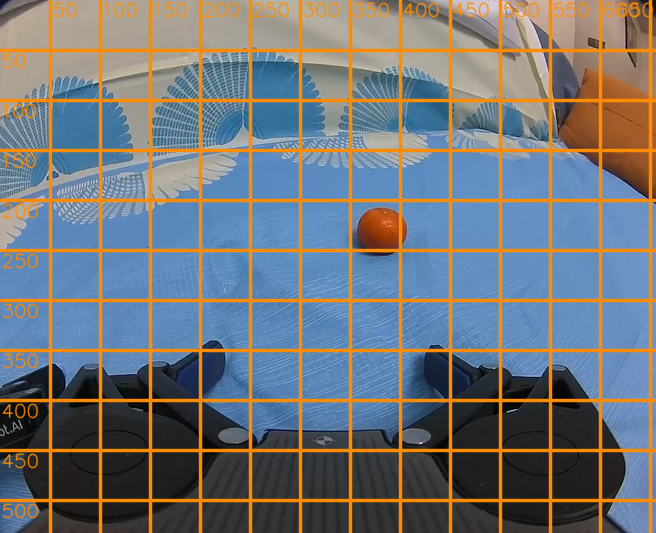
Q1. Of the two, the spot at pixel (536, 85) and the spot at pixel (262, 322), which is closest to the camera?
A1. the spot at pixel (262, 322)

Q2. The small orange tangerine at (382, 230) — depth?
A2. 8.2 inches

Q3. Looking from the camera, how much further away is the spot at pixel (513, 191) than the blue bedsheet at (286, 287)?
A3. 5.9 inches

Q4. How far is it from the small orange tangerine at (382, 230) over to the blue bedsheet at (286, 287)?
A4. 3.0 inches

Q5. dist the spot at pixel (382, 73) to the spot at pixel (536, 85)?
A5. 24.4 inches

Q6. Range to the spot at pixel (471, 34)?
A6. 18.8 inches

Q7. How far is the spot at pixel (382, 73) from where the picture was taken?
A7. 17.7 inches

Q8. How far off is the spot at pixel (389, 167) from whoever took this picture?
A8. 14.1 inches

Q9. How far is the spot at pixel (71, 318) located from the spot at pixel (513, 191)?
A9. 18.7 inches

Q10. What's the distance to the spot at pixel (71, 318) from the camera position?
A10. 6.0 inches

